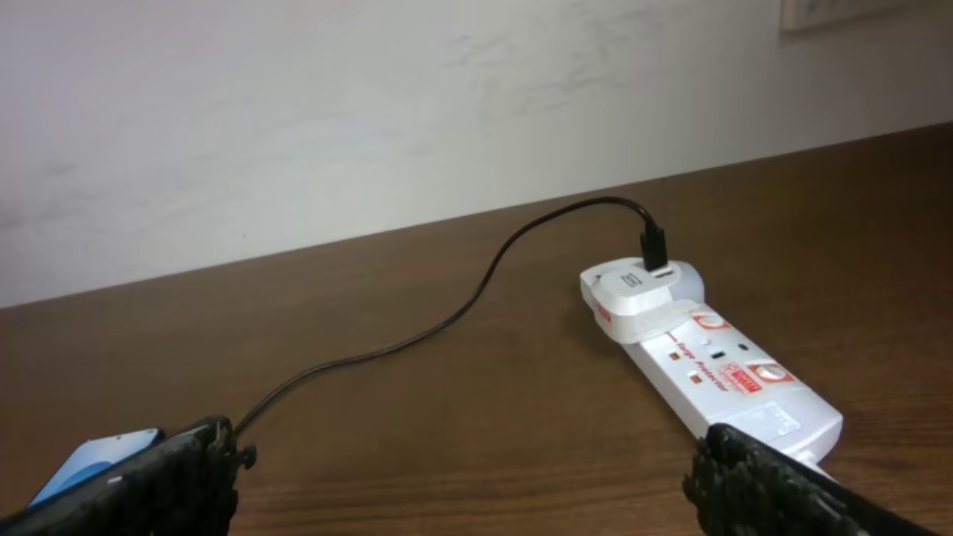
To line the gripper up with the phone in its own frame, it must move 0.213 meters down.
With respect to the gripper tips, the lateral displacement of the phone is 0.288 meters left.
